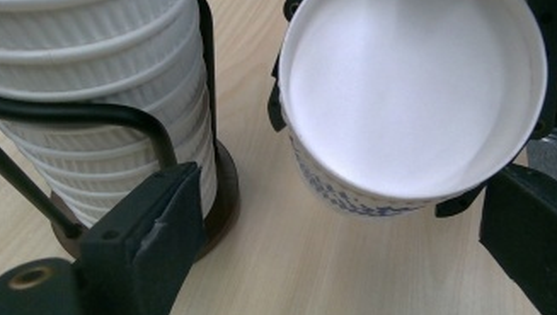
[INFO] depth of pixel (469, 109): 86 mm
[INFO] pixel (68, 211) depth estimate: 216 mm
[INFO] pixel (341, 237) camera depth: 236 mm
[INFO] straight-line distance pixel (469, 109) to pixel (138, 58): 91 mm
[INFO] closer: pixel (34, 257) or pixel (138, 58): pixel (138, 58)
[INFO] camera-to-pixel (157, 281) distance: 74 mm
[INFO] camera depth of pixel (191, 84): 140 mm
